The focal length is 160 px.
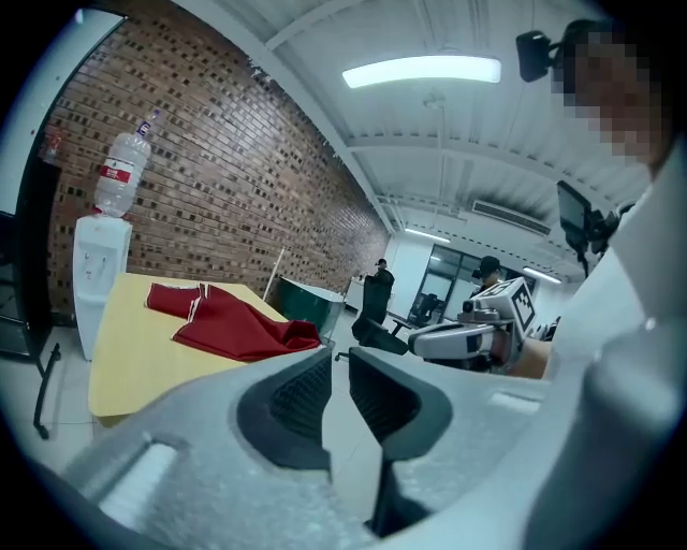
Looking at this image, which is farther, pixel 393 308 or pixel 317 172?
pixel 393 308

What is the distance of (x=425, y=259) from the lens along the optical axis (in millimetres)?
4383

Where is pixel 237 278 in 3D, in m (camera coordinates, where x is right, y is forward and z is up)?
(-1.054, 1.464, -0.079)

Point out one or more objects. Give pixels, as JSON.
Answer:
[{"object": "strip light", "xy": [421, 72]}]

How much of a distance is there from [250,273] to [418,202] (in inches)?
133.91

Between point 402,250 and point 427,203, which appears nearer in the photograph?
point 427,203

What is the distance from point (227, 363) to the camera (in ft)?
0.956

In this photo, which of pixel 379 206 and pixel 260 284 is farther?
pixel 379 206

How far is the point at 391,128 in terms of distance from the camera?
1.712 m

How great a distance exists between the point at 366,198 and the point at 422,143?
1602 millimetres

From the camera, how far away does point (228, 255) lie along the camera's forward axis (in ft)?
4.299

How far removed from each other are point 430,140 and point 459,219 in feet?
5.825

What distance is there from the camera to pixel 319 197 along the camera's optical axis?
204.2 centimetres

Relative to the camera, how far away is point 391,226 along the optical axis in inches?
173.83

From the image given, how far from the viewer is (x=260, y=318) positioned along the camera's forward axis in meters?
0.424

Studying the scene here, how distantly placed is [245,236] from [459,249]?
5.134 m

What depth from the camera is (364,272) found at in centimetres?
429.0

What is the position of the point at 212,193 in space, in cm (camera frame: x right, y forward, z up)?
(-104.3, 101.6, 61.5)
